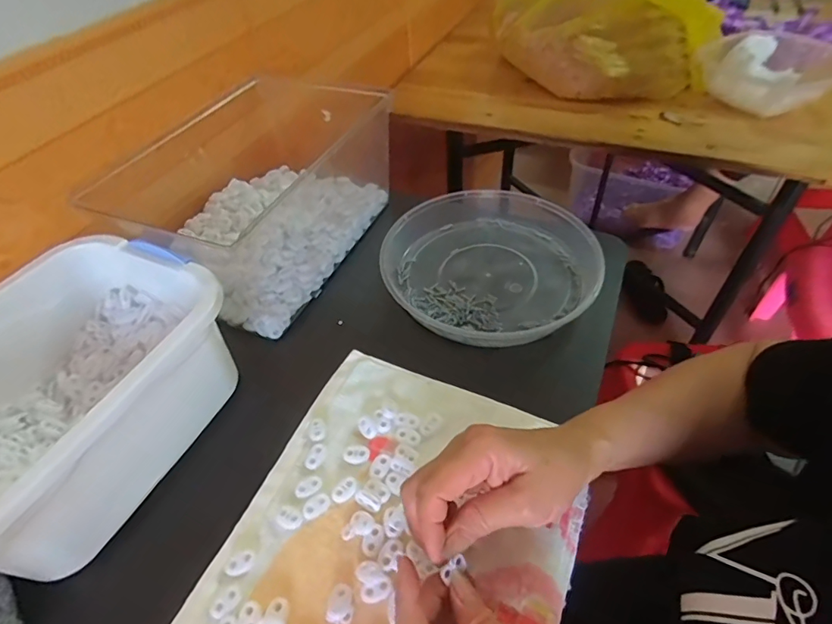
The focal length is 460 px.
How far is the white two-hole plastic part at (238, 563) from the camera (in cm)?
33.3
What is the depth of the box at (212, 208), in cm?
54.9
